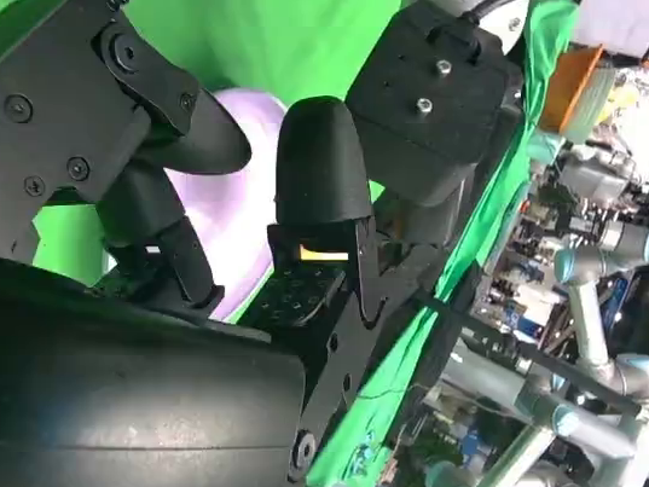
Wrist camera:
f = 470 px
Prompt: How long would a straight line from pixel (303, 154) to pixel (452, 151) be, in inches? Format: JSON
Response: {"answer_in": 2.6}

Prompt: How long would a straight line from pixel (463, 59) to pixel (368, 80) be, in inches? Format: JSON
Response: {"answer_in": 1.4}

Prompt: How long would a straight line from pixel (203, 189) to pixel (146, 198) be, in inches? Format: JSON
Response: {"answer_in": 6.6}

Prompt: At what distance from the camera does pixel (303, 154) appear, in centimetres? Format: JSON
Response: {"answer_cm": 10.9}

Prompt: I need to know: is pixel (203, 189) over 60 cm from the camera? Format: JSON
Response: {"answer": false}

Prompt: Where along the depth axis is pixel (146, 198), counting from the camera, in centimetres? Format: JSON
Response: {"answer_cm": 12.3}

